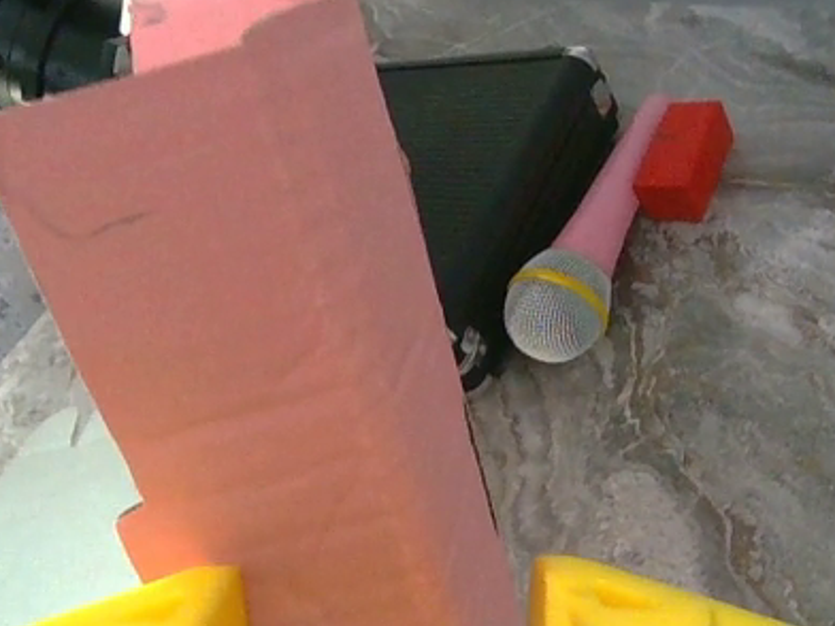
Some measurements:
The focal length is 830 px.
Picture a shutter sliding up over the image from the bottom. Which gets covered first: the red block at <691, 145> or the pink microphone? The pink microphone
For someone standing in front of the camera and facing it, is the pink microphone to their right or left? Left
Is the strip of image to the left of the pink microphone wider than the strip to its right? Yes
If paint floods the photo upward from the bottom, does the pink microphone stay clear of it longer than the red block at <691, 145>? No
